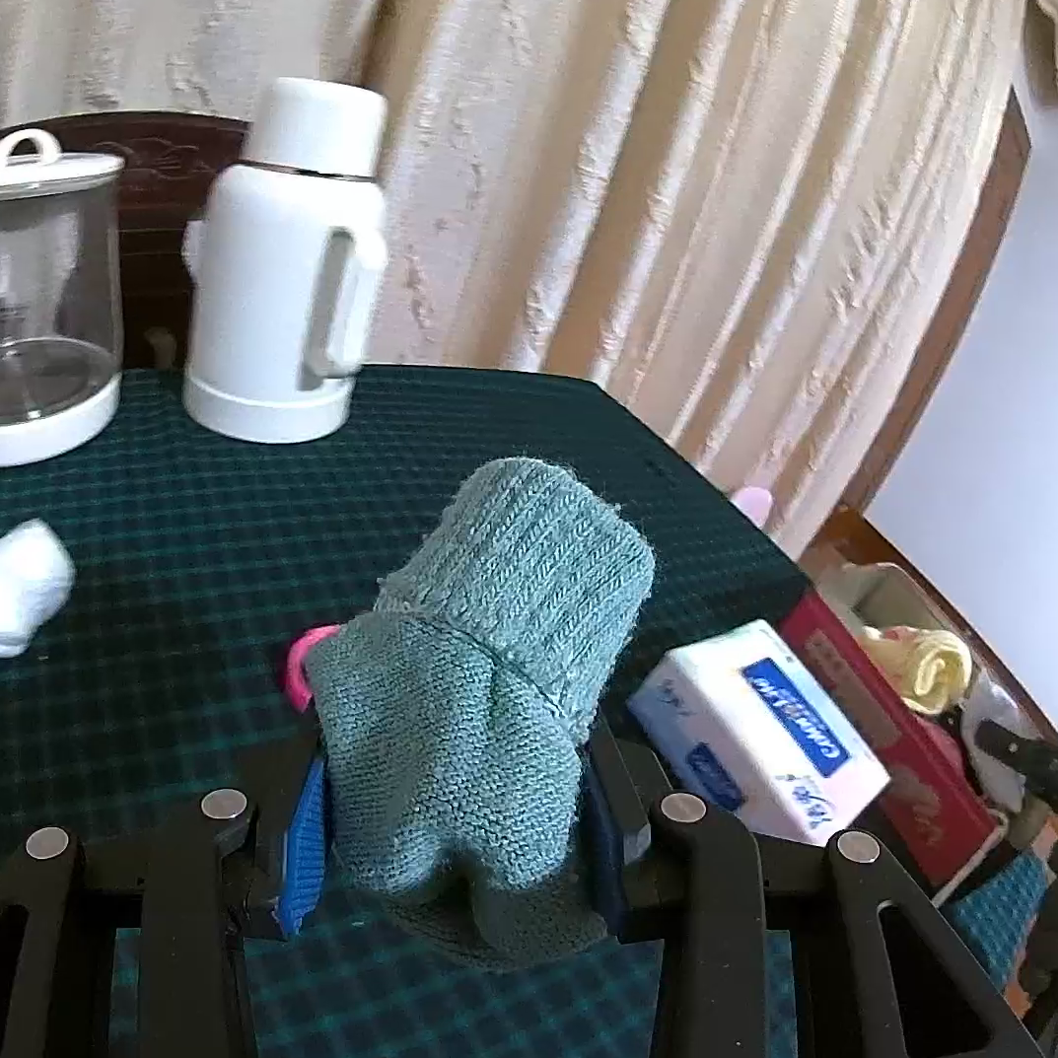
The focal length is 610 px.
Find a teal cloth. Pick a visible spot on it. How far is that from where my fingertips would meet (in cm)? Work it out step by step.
Where the fingertips would meet: pixel (451, 692), depth: about 13.1 cm
Teal cloth: pixel (458, 698), depth: about 8.3 cm
Forward = object depth - fingertip depth = 8.3 - 13.1 = -4.8 cm
Right of the fingertips: about 0.1 cm
Down from the fingertips: about -1.2 cm
Total distance = sqrt(forward^2 + right^2 + down^2) = sqrt((-4.8)^2 + 0.1^2 + (-1.2)^2) = 4.9 cm
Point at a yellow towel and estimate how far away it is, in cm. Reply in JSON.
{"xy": [929, 667], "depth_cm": 28.5}
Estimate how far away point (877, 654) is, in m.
0.348
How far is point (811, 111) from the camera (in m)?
0.590
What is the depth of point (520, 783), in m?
0.077
